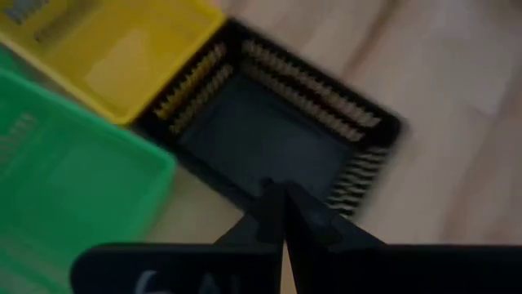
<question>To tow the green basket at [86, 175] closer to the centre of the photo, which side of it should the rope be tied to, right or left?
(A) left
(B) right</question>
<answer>(B) right</answer>
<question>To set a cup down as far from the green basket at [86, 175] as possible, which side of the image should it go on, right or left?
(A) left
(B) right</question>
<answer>(B) right</answer>
